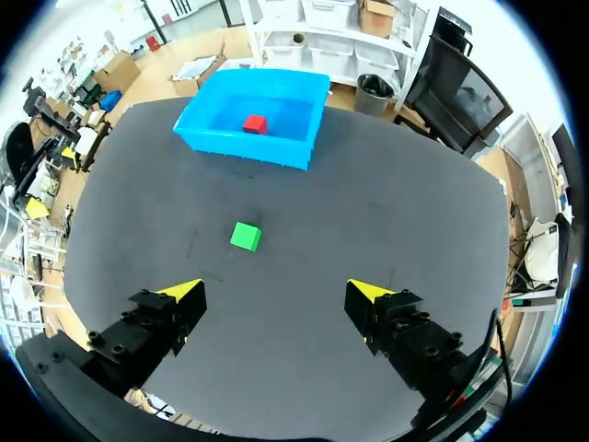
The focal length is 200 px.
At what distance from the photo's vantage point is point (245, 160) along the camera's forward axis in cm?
30.5

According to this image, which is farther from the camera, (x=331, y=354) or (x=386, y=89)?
(x=386, y=89)

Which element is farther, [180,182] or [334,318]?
[180,182]

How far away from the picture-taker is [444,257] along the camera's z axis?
0.229 m

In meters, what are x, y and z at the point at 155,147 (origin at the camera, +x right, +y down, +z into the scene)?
(-0.278, -0.147, 0.341)

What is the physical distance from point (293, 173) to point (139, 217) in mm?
298

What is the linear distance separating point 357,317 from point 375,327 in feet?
0.061

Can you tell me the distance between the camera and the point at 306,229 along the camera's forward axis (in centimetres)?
26.6

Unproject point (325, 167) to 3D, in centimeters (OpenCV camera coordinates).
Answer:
(6.4, -7.4, 28.9)

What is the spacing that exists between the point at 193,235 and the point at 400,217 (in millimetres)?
318

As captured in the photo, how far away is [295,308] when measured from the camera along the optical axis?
0.238 metres

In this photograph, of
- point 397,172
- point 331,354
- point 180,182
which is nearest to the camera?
point 331,354

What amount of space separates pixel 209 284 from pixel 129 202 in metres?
0.254

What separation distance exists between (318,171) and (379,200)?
0.102m

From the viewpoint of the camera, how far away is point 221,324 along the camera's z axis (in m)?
0.240

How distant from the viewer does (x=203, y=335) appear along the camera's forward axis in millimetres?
236

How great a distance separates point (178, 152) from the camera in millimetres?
328

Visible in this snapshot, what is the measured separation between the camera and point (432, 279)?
0.223 m

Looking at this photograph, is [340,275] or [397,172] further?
[397,172]

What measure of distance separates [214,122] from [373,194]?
1.040 feet

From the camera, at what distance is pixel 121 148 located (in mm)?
360

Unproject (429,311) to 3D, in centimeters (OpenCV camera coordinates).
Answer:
(22.5, 15.0, 20.9)

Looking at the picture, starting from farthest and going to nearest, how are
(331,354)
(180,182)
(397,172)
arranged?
(180,182), (397,172), (331,354)
